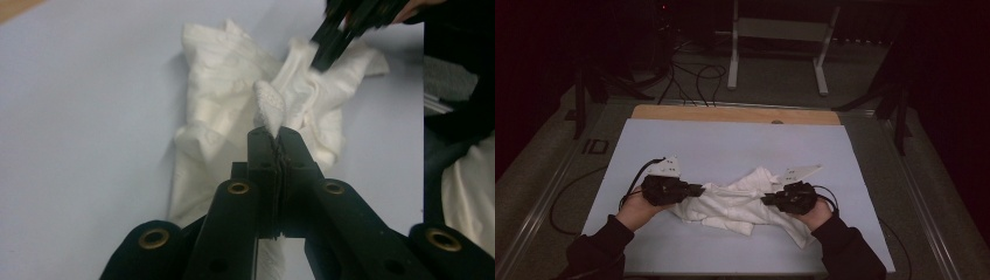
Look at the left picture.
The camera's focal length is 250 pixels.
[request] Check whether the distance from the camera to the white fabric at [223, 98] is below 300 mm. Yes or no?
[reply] yes
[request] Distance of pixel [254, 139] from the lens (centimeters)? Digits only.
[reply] 10.5
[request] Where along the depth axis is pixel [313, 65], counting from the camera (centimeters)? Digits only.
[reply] 21.4
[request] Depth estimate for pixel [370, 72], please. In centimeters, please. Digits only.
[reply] 32.6
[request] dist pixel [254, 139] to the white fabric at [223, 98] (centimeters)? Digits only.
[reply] 13.3
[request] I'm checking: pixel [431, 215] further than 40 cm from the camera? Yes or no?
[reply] no
